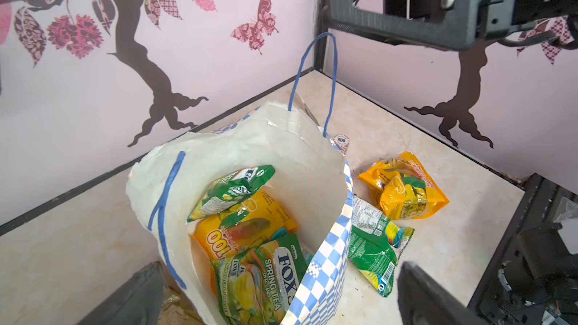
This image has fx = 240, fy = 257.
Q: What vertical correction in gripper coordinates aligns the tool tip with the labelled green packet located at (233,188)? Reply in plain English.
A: The TCP, moving up or down in the tool frame to center on the labelled green packet located at (233,188), needs to go 167 millimeters down.
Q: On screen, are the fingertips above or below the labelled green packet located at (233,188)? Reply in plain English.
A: The fingertips appear below the labelled green packet located at (233,188) in the photo.
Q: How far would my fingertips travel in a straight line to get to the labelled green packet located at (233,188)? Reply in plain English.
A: About 329 millimeters from the labelled green packet located at (233,188).
